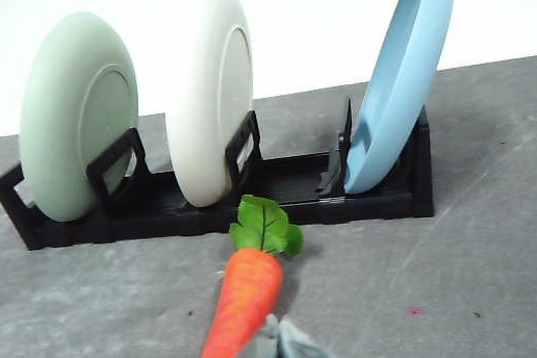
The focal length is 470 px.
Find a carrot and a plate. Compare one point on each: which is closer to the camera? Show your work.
Carrot: pixel (261, 234), depth ≈ 34.2 cm
Plate: pixel (80, 94), depth ≈ 39.8 cm
Depths: 34.2 < 39.8
Answer: carrot
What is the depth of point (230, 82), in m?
0.392
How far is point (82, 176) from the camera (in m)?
0.424
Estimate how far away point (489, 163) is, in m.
0.436
